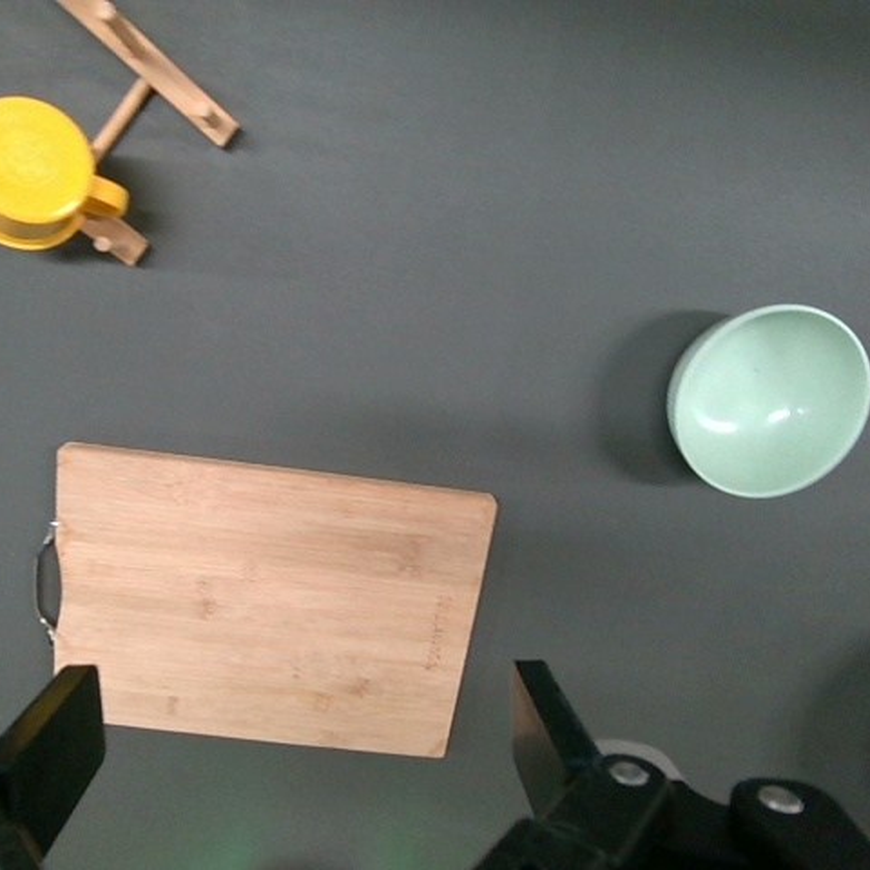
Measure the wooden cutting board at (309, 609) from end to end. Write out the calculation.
Real size: about 32.7 cm
Endpoints: (61, 579), (470, 629)
Size in pixels = sqrt((470 - 61)^2 + (629 - 579)^2) = 412 px
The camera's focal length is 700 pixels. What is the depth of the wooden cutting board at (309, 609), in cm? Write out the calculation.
Distance = focal length * real size / size in pixels = 700 * 32.7 / 412 = 55.6 cm
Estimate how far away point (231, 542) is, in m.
0.543
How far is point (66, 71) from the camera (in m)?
0.458
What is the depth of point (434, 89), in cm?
46.7
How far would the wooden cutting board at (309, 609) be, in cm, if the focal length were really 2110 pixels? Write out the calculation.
Distance = focal length * real size / size in pixels = 2110 * 32.7 / 412 = 167.5 cm
